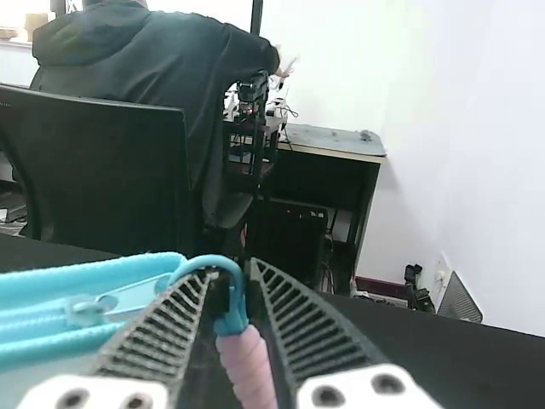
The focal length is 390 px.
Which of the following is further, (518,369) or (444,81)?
(444,81)

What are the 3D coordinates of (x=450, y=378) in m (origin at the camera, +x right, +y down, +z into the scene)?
(0.167, 0.163, 0.355)

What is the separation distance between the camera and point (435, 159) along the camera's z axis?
57.86 inches

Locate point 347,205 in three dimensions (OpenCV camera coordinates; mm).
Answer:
(351, 23, 1698)

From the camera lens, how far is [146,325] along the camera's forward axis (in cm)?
9.3

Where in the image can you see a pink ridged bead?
[243, 362]

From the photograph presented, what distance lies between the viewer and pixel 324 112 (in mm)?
1788

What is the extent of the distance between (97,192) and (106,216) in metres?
0.054

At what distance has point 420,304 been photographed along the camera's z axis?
1471 mm

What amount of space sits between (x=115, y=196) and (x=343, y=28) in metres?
1.316

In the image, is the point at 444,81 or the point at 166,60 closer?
the point at 166,60

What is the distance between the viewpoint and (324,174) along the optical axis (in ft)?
5.414

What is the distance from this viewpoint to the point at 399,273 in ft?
5.543

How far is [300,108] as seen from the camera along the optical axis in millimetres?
1814

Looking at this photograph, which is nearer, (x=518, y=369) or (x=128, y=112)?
(x=518, y=369)

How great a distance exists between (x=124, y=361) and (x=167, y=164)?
0.711 meters

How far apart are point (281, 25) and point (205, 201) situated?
1.150 meters

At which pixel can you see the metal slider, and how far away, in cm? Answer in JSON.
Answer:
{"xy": [85, 308], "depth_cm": 12.3}

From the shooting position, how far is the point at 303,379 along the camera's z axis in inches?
3.21
